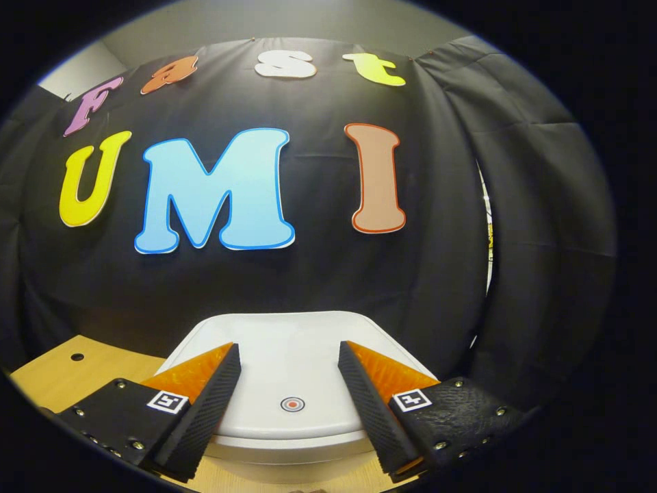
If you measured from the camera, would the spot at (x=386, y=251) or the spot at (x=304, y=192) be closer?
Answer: The spot at (x=304, y=192), I think.
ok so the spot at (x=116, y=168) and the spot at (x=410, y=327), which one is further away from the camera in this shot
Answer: I think the spot at (x=410, y=327).
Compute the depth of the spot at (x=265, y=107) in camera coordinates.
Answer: Close to 41.4 centimeters.
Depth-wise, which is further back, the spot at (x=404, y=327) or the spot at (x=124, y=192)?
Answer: The spot at (x=404, y=327) is the more distant one.
